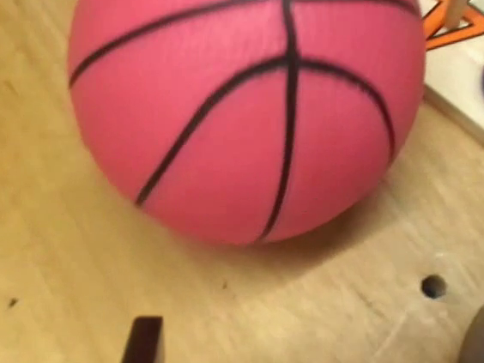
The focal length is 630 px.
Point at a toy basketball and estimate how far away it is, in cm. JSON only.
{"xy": [249, 47], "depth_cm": 16.4}
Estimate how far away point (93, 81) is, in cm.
18.4
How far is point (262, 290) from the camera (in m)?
0.260
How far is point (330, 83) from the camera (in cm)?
17.0
